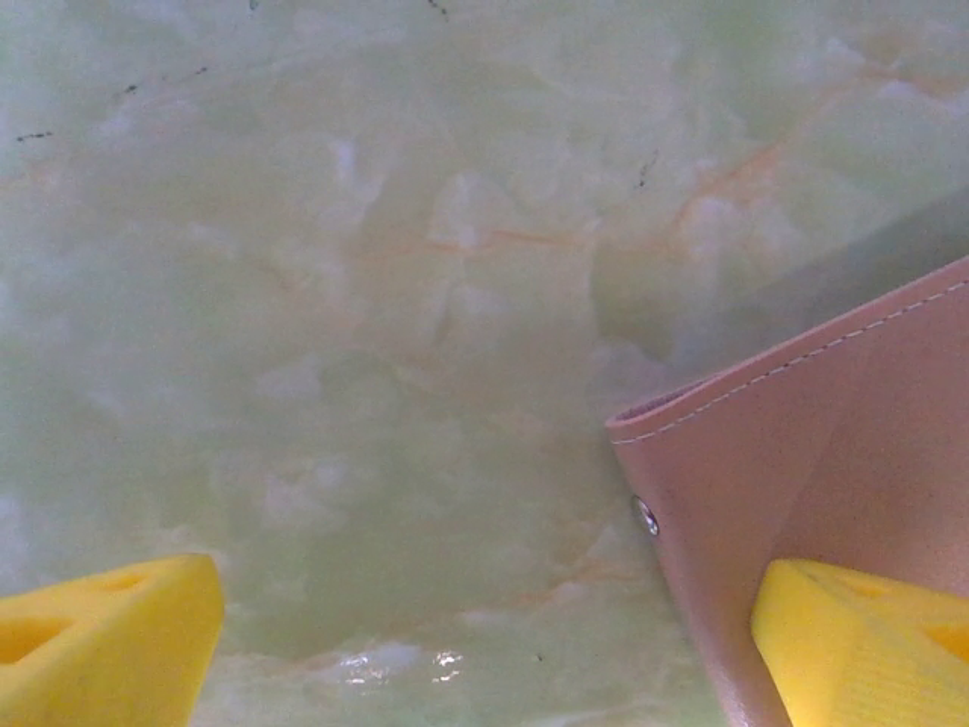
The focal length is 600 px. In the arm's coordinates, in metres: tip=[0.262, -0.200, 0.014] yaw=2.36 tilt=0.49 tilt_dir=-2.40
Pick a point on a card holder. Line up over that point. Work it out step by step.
Card holder: at (824, 439)
Where the gripper would land: (491, 542)
Gap right in the picture ≈ 0.049 m
Gap up in the picture ≈ 0.019 m
Picture right, in the arm's axes = (cos(yaw), sin(yaw)) = (cos(2.36), sin(2.36)) = (-0.710, 0.704)
Picture up, in the arm's axes = (-sin(yaw), cos(yaw)) = (-0.704, -0.710)
Move = gap right × picture right + gap up × picture up = 0.049 × (-0.710, 0.704) + 0.019 × (-0.704, -0.710) = (-0.048, 0.021) m
Target = tip + move = (0.262, -0.200) + (-0.048, 0.021) = (0.214, -0.179) m
Distance to move = √((-0.048)² + 0.021²) = 0.052 m
Lined up to begin with (within 0.02 m)? 0.052 ≥ 0.02, so no
